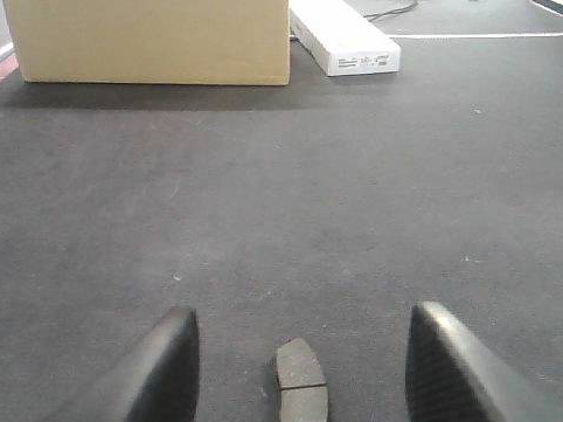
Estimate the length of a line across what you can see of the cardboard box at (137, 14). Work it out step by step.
Physical size ≈ 44.7 cm
Edge pixels: (7, 14), (287, 14)
Size in the image = 287 - 7 = 280 px
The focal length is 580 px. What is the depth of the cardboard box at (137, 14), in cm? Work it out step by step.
Depth = focal length * physical size / size in the image = 580 * 44.7 / 280 = 92.6 cm
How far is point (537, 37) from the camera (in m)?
1.330
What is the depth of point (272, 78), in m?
1.004
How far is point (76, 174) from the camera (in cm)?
71.0
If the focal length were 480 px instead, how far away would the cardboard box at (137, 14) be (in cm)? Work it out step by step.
Depth = focal length * physical size / size in the image = 480 * 44.7 / 280 = 76.6 cm
